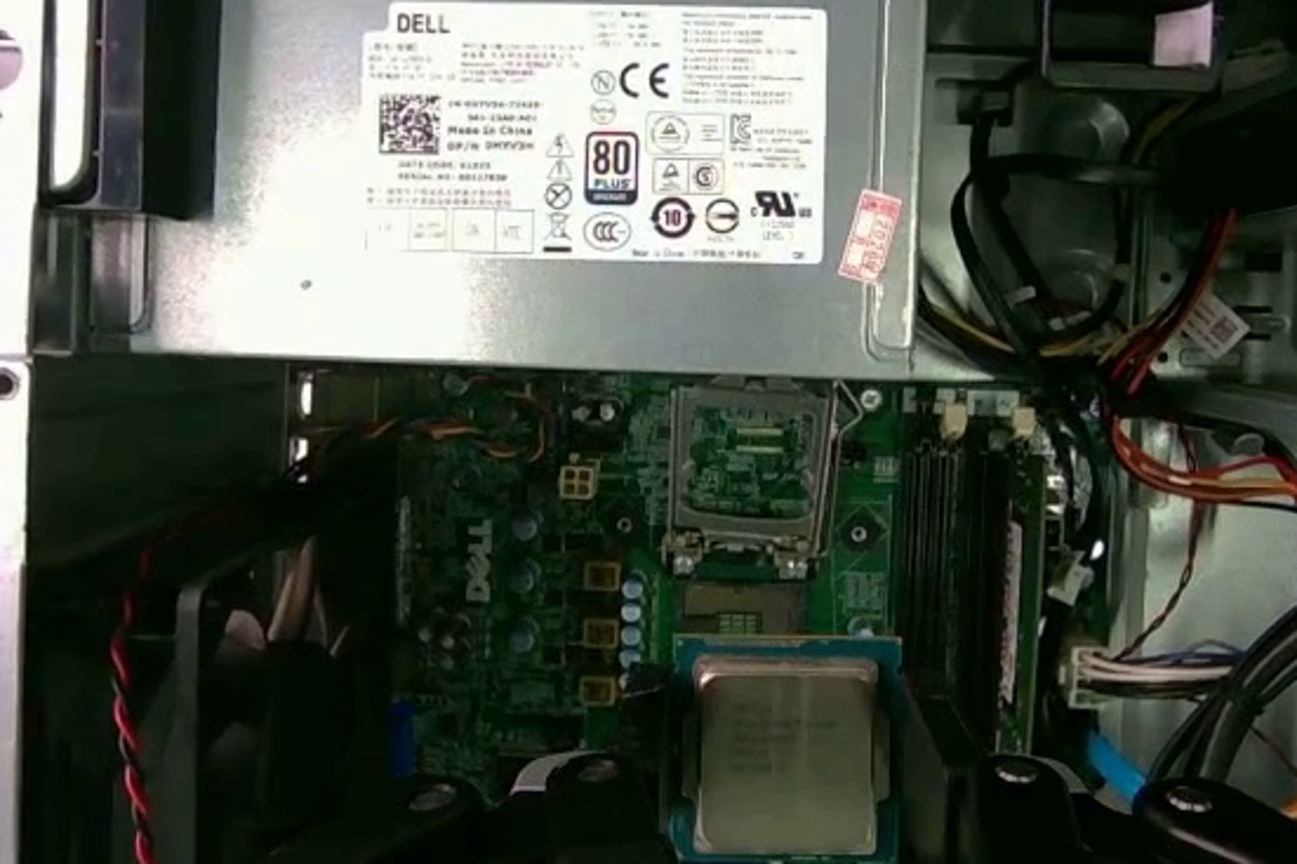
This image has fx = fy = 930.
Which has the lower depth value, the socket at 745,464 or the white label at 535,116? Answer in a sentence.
Comparing the socket at 745,464 with the white label at 535,116, the nearer to the camera is the white label.
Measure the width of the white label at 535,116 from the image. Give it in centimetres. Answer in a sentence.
The span of the white label at 535,116 from edge to edge is 4.2 cm.
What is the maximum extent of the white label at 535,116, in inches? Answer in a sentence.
Tip to tip, the white label at 535,116 measures about 3.0 in.
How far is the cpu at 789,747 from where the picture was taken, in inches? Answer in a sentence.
The z-distance from the camera to the cpu at 789,747 is 5.9 in.
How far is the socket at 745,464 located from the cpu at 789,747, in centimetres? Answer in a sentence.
Measured point to point, the socket at 745,464 and the cpu at 789,747 are 15.2 cm apart.
